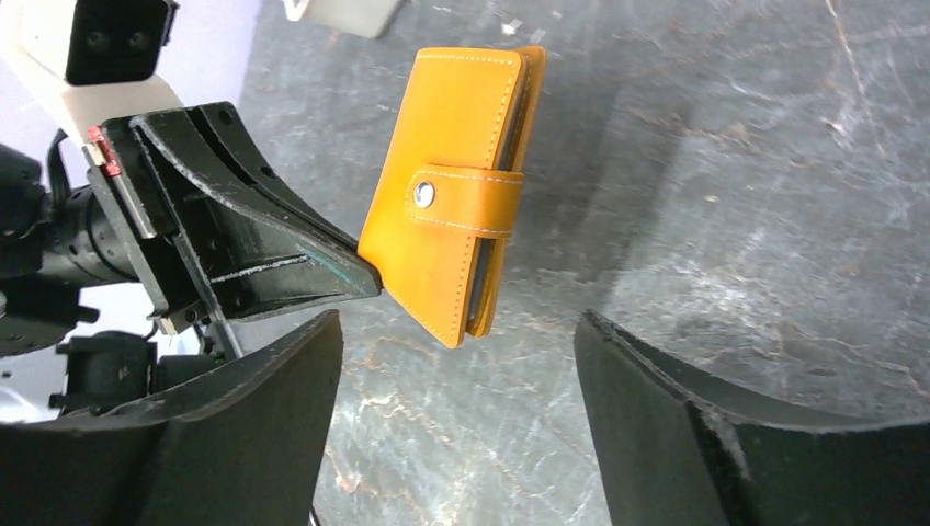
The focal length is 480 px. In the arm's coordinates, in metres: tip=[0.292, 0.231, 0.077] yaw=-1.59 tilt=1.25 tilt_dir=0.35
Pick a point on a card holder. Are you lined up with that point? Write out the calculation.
Card holder: pixel (437, 230)
Where the gripper would land if lowered straight down: (580, 327)
Gap right in the picture: about -0.016 m
Gap up in the picture: about 0.033 m
Picture right, in the arm's axes = (cos(yaw), sin(yaw)) = (cos(-1.59), sin(-1.59)) = (-0.019, -1.000)
Picture up, in the arm's axes = (-sin(yaw), cos(yaw)) = (1.000, -0.019)
Move = gap right * picture right + gap up * picture up = -0.016 * (-0.019, -1.000) + 0.033 * (1.000, -0.019) = (0.033, 0.015) m
Goal = tip + move = (0.292, 0.231) + (0.033, 0.015) = (0.325, 0.246) m
Distance to move = sqrt(0.033^2 + 0.015^2) = 0.036 m
Lined up (within 0.02 m)? 0.036 >= 0.02, so no
